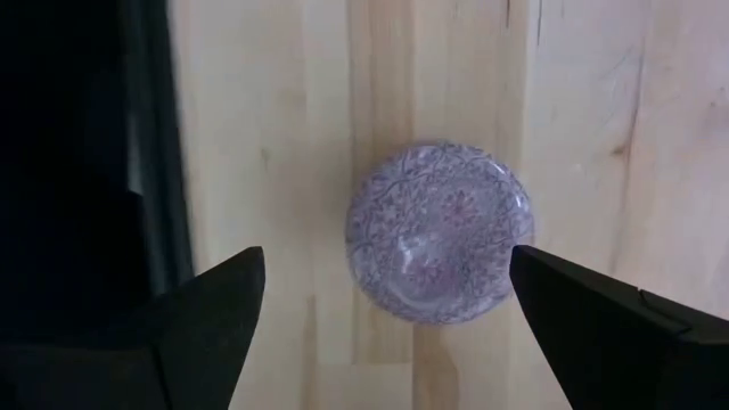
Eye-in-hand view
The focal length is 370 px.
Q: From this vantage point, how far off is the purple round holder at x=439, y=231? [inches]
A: That's 4.9in.
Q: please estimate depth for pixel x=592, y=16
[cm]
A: Roughly 14.4cm.
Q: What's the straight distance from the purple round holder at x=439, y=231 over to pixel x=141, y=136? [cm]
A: Roughly 13.2cm in a straight line.
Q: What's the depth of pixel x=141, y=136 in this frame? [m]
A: The camera is 0.159m from pixel x=141, y=136.
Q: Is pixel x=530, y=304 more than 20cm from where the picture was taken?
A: No
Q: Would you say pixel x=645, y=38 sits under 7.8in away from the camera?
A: Yes
